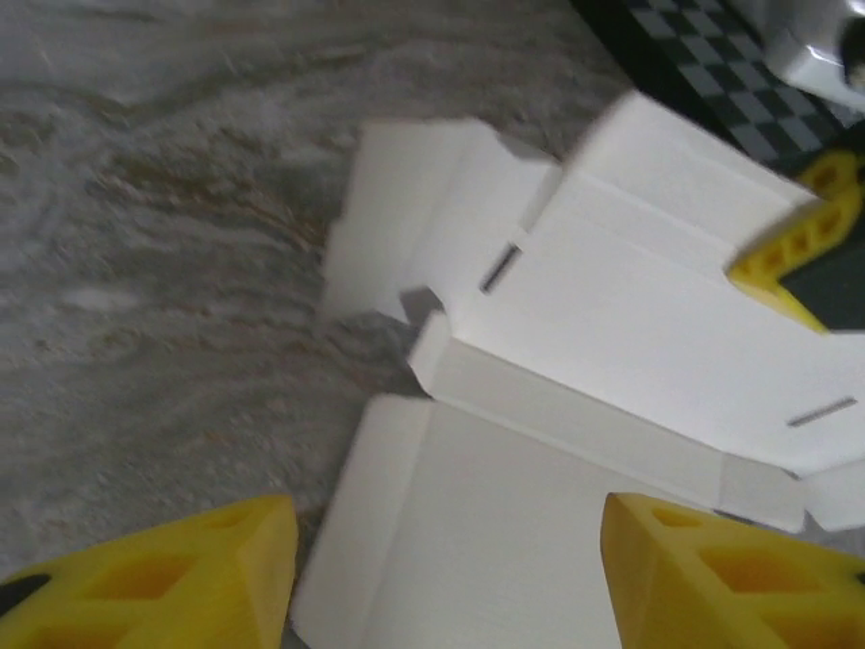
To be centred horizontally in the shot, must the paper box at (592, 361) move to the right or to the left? left
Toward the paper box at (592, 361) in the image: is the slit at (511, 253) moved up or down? down
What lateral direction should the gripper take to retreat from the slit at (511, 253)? left
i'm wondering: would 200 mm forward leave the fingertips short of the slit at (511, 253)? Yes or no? no
